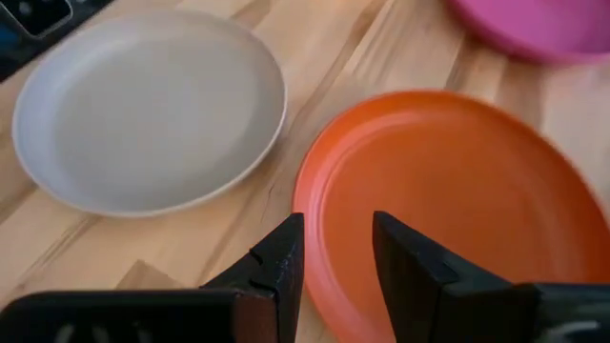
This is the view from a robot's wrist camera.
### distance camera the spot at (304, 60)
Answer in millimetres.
Around 279 millimetres

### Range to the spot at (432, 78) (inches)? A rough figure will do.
Around 11 inches

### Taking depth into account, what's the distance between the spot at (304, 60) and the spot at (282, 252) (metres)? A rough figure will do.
Around 0.24 metres

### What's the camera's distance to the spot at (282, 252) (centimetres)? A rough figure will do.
Around 7 centimetres

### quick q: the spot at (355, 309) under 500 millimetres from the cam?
Yes

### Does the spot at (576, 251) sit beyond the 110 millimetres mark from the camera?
Yes

